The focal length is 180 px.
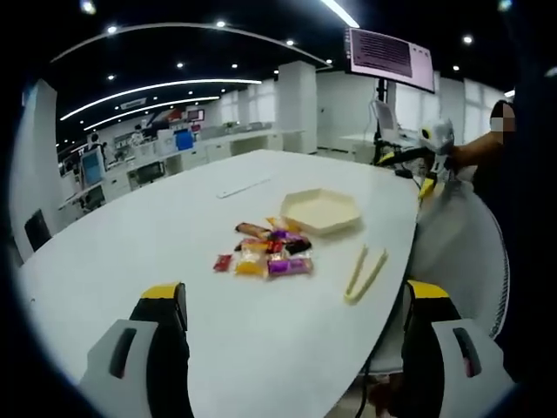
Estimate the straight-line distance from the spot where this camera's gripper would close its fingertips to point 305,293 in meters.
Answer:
0.17

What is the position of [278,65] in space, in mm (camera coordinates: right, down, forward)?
(-362, -3944, 4057)

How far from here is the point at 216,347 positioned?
0.583ft

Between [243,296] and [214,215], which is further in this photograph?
[214,215]

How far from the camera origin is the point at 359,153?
90.83 inches

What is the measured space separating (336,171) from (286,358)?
30.93 inches

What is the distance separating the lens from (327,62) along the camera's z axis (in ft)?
11.87

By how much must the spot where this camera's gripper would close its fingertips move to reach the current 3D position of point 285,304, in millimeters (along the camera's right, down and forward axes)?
(-6, 97, 126)

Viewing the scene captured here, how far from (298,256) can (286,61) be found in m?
5.41

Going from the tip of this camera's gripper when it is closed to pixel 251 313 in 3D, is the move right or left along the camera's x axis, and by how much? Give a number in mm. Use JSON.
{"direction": "left", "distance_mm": 58}

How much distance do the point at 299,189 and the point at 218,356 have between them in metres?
0.56

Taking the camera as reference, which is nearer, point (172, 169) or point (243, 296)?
point (243, 296)

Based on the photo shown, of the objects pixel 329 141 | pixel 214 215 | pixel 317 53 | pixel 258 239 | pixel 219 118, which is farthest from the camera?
pixel 219 118

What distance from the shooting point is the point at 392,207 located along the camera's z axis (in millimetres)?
508

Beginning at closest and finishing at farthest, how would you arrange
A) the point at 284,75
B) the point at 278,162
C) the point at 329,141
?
1. the point at 278,162
2. the point at 284,75
3. the point at 329,141

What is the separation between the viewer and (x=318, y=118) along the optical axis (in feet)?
16.38

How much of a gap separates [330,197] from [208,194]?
44.5 centimetres

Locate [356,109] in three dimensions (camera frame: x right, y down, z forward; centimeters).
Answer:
(173.3, -260.6, 423.8)

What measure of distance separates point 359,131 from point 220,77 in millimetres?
4567

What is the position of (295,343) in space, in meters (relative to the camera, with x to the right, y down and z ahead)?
(0.005, 0.178, 0.191)

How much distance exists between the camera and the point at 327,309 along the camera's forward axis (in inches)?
9.35

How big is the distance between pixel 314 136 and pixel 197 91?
15.819 ft

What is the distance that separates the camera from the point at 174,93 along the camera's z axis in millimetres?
4725

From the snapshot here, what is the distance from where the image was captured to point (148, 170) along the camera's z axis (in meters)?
2.40

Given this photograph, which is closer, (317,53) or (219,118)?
(317,53)

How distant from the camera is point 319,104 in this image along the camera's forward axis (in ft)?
15.65

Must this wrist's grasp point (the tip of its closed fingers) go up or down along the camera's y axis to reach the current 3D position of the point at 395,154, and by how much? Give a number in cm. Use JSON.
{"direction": "up", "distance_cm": 17.8}
